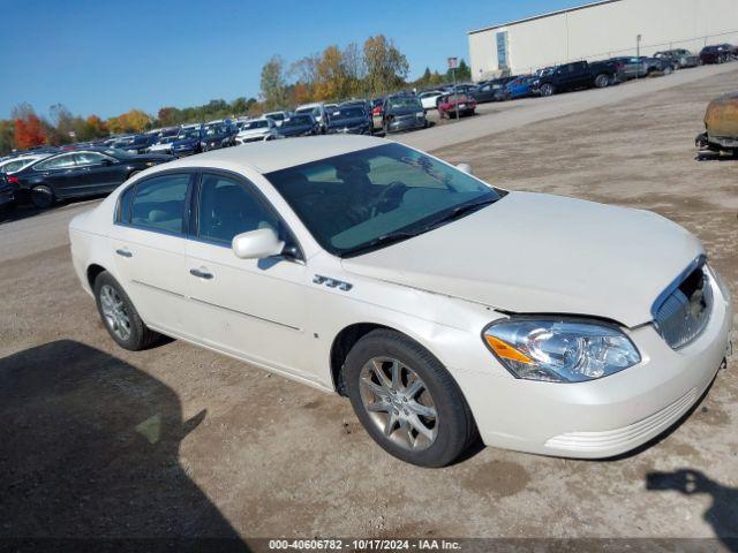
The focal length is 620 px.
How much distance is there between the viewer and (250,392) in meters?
4.18

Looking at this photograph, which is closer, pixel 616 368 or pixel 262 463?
pixel 616 368

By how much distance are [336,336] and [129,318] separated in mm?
2435

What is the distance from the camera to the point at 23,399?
4.56m

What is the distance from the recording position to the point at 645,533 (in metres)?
2.48

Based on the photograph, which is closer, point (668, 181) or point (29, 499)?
point (29, 499)

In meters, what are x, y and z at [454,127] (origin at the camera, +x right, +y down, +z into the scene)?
(3.74, -6.50, 26.86)

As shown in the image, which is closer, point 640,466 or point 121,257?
point 640,466

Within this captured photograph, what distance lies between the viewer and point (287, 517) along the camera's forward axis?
291cm

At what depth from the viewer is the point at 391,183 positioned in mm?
4070

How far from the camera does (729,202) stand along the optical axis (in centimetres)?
721

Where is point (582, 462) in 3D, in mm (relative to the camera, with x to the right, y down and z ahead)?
(1039, 905, 2996)

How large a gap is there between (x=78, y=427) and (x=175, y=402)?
0.62 m

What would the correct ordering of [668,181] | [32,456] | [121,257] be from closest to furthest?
1. [32,456]
2. [121,257]
3. [668,181]

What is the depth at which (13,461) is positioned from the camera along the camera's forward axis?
374cm

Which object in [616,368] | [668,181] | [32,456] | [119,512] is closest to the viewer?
[616,368]

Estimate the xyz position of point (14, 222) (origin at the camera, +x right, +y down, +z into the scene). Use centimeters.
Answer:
(-911, -138, 1584)

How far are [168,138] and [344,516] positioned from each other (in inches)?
1239

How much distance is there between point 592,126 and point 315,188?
16.1 meters

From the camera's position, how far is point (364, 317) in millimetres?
3004

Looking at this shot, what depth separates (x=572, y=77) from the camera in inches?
1563

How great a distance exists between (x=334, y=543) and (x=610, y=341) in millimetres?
1471

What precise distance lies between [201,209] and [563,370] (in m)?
2.55
